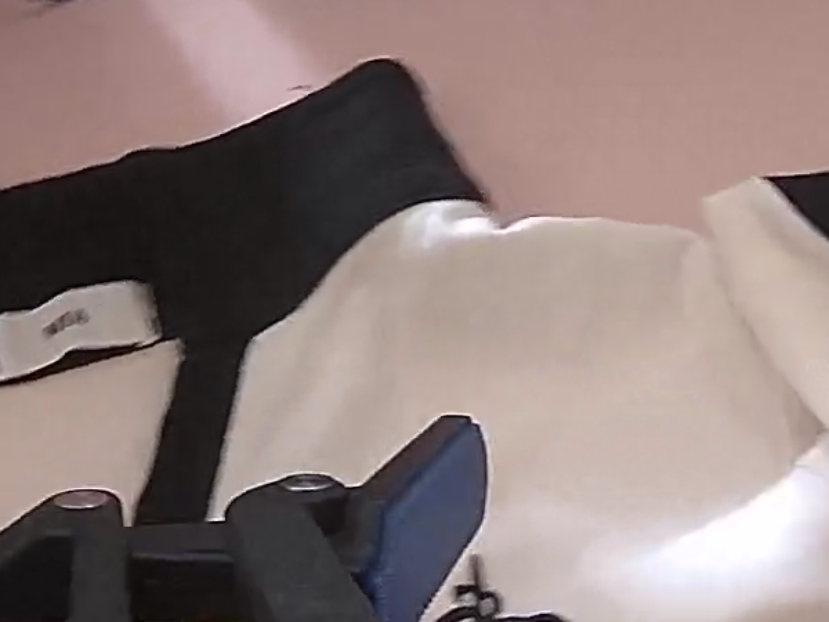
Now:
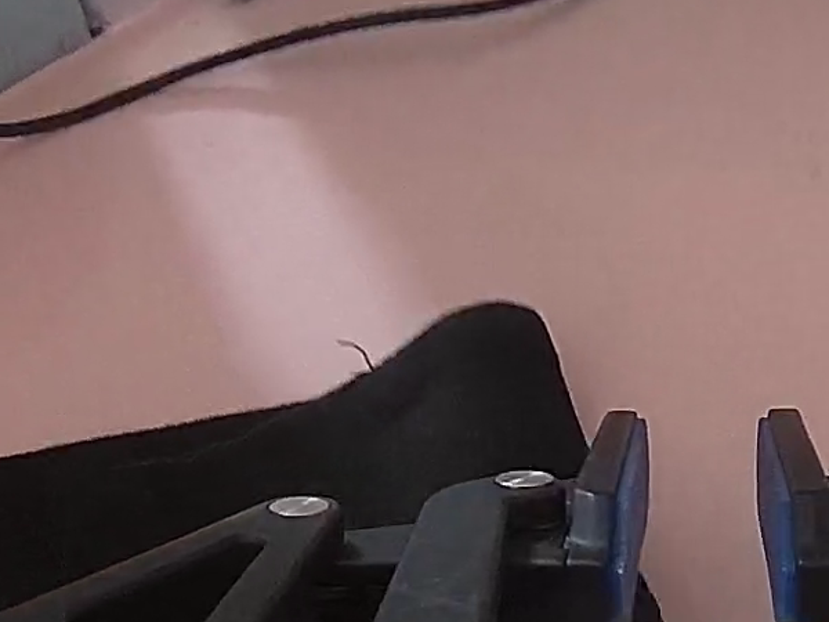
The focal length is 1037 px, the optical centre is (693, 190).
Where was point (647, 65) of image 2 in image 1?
out of view
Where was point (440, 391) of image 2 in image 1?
[354, 104]
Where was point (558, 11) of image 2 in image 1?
out of view
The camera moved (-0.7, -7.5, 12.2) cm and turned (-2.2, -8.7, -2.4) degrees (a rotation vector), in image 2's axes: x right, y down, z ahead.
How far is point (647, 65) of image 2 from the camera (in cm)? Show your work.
In image 1: out of view, so can't triangulate
Estimated depth ~ 27.0 cm
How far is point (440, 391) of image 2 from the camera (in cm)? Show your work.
In image 1: (354, 104)
Lens distortion: too large to triangulate
Estimated depth ~ 17.8 cm
